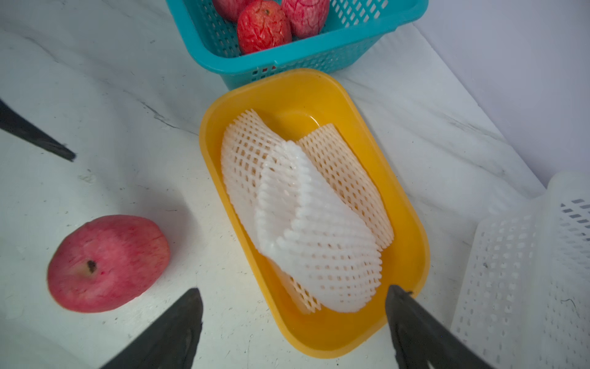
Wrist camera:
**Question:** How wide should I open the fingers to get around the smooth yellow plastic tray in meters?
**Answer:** around 0.165 meters

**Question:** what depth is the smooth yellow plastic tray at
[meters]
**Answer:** around 0.262 meters

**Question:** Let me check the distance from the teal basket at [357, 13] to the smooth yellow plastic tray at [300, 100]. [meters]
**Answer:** around 0.155 meters

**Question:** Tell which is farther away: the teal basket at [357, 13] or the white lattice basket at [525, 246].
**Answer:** the teal basket

